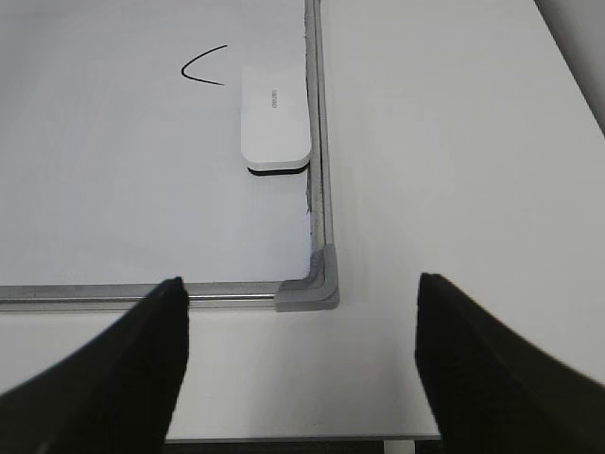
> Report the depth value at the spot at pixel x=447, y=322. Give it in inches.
~3.8in.
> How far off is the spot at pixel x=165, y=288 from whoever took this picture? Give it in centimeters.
~10.8cm.
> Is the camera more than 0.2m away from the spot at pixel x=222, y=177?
Yes.
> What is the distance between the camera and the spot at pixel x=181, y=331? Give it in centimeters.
~11.4cm.
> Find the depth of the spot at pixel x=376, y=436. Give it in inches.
~11.8in.
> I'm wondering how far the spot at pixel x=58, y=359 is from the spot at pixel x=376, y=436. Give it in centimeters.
~22.6cm.
